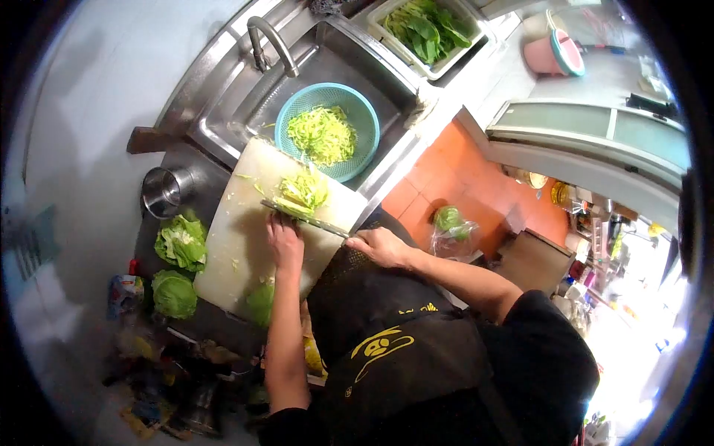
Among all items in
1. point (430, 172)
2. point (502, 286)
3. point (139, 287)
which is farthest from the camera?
point (430, 172)

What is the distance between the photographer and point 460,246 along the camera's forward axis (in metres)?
1.452

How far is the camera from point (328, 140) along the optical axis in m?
0.659

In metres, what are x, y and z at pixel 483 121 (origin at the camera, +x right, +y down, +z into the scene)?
(0.828, -0.645, 1.134)

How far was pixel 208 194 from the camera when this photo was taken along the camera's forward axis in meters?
0.702

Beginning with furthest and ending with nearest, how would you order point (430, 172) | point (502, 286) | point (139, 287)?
1. point (430, 172)
2. point (139, 287)
3. point (502, 286)

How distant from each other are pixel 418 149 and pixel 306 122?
342mm

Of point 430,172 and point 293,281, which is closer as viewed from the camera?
point 293,281

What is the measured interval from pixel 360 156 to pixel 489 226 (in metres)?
1.322

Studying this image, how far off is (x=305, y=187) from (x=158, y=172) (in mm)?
402

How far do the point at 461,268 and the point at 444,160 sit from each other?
3.886 feet

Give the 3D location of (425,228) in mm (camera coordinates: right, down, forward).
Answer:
(500, 21, 1461)

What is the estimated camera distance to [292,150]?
67.4cm

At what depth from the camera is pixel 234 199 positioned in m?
0.508

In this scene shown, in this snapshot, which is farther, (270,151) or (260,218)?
(260,218)

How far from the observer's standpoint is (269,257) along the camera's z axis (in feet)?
1.910

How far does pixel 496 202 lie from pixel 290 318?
71.25 inches

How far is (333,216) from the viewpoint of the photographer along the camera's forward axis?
1.855 feet

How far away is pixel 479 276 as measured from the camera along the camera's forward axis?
35.9 cm

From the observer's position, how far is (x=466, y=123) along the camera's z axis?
3.980 feet

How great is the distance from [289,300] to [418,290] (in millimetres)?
260

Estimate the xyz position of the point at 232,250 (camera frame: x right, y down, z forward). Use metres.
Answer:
(-0.307, 0.067, 0.544)
